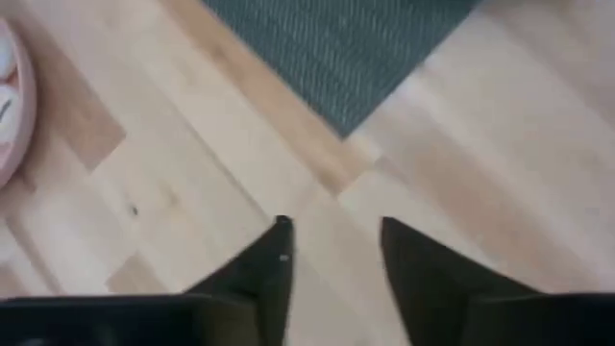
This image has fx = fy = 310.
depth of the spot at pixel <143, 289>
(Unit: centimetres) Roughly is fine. 23
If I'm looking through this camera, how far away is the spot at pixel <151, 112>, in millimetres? 236
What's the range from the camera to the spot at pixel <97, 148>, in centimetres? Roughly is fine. 24
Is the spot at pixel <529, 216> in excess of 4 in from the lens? yes
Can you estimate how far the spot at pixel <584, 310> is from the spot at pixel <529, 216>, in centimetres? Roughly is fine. 18
